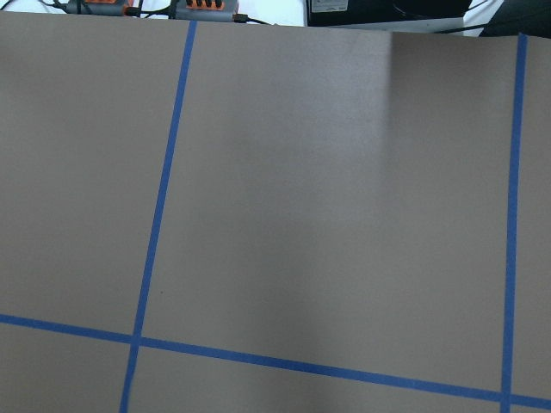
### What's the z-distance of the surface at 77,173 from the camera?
Somewhere near 492 mm.

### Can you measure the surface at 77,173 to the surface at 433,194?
Estimated: 428 mm.

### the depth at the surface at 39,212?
Estimated at 489 mm.

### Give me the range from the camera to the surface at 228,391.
It's roughly 434 mm from the lens.

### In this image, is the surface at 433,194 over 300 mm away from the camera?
yes

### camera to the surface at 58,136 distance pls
Close to 503 mm.

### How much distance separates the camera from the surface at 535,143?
I'd say 447 mm.

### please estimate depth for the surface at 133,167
Roughly 487 mm.

